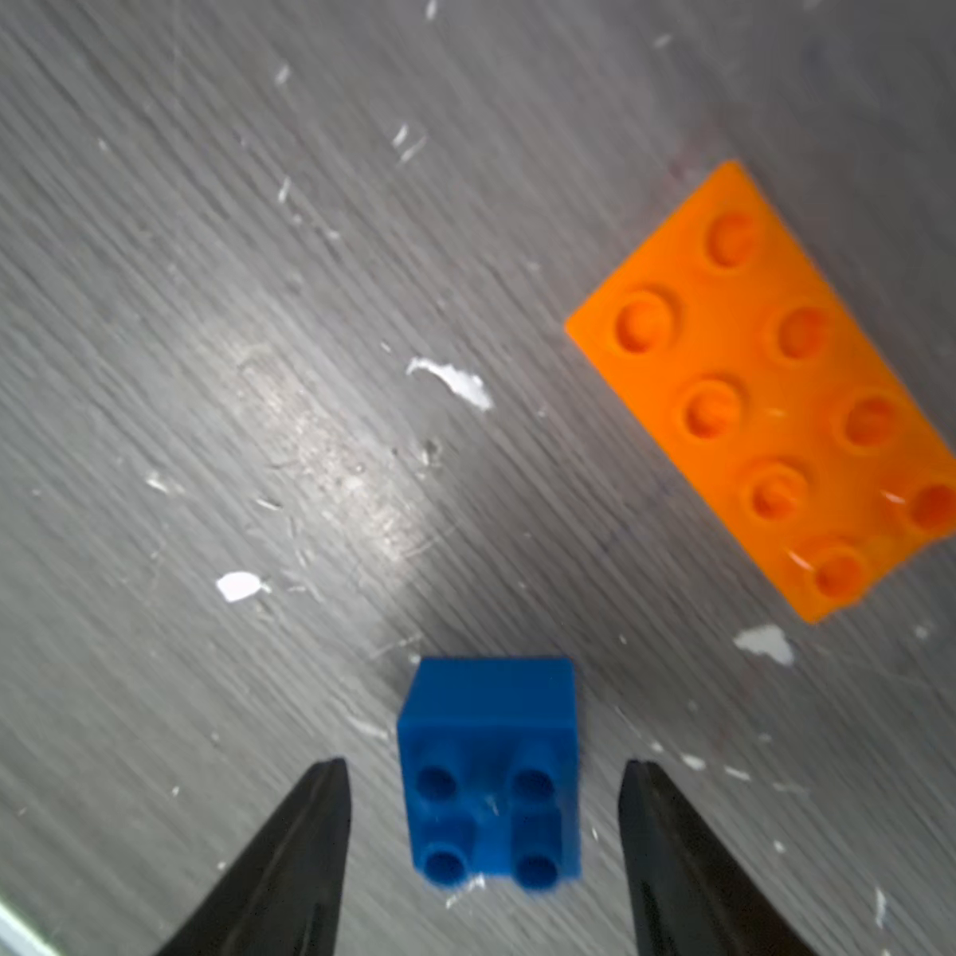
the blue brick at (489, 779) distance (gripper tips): 0.6 cm
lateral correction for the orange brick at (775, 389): right
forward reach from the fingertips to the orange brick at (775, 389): 1.3 cm
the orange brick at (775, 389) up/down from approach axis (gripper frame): 6.4 cm up
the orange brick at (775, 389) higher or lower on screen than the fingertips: higher
